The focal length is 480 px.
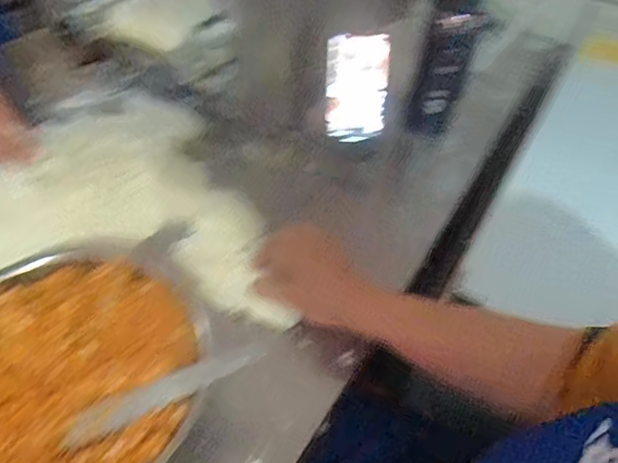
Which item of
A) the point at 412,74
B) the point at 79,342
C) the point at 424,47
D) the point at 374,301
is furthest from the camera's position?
the point at 412,74

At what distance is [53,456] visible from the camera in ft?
1.114

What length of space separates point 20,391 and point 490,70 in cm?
76.9

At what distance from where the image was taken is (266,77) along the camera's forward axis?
703 millimetres

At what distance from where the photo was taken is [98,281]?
434 millimetres

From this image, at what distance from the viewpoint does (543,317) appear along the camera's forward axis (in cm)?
73.8

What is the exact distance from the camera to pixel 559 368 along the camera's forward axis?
0.382m

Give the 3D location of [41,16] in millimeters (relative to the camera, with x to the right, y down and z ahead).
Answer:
(-607, -486, 1097)

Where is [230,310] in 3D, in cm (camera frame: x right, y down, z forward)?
(-8.5, 8.5, 51.9)

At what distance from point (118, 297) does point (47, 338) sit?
63 mm

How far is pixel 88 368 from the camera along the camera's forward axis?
0.387 meters

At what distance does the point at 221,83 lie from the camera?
0.716 metres

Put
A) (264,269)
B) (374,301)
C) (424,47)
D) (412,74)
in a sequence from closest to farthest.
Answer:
1. (374,301)
2. (264,269)
3. (424,47)
4. (412,74)

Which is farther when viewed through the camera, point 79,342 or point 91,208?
point 91,208

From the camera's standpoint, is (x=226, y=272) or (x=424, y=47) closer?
(x=226, y=272)

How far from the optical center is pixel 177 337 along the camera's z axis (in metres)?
0.402

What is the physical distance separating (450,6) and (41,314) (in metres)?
0.617

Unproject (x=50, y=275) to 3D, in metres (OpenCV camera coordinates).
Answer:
(-0.231, 0.039, 0.431)

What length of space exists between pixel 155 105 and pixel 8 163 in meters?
0.210

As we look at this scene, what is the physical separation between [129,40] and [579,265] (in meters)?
0.706

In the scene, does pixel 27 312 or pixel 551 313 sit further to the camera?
pixel 551 313

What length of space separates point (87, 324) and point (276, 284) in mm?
195

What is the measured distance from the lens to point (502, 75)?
793 millimetres
